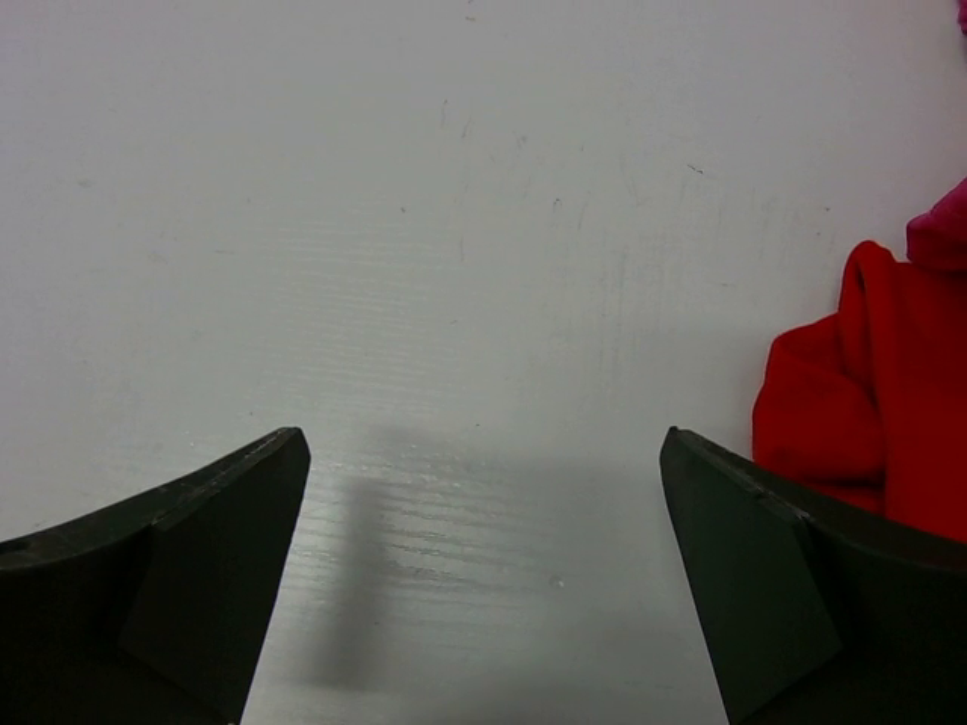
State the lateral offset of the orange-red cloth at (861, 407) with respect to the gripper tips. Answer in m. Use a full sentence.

Laterally, the orange-red cloth at (861, 407) lies away from the gripper tips by 0.103 meters to the right.

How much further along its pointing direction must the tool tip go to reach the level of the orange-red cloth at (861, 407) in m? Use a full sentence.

Projected onto the approach axis, the distance from the fingertips to the orange-red cloth at (861, 407) comes to 0.013 meters.

